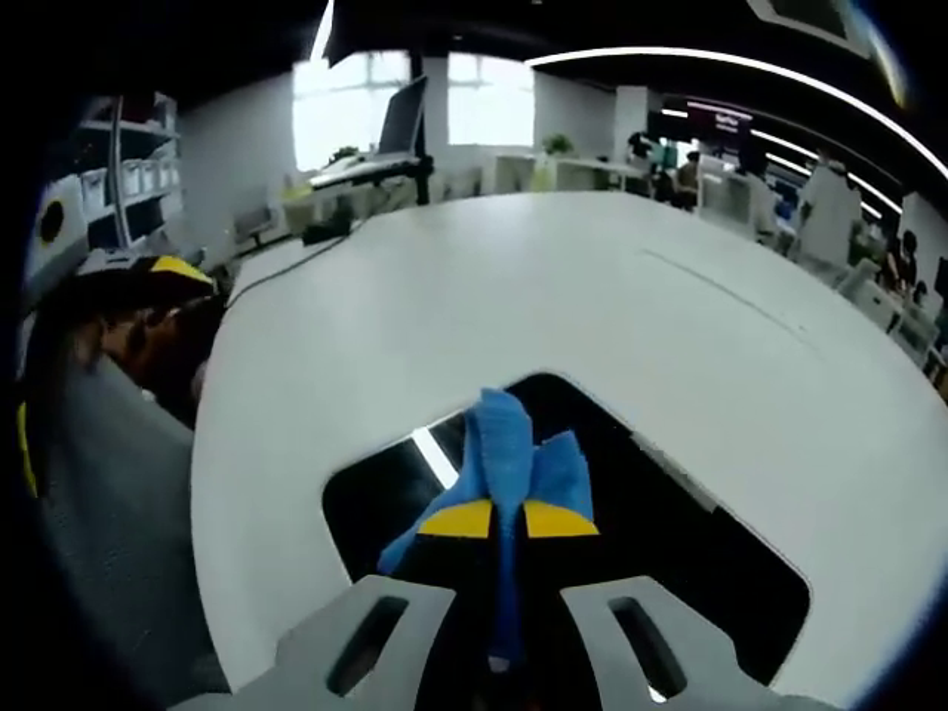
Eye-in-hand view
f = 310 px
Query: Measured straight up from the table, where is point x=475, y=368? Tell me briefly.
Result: Its height is 0.0 cm.
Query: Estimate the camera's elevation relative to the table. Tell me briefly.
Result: It's 13.8 cm up.
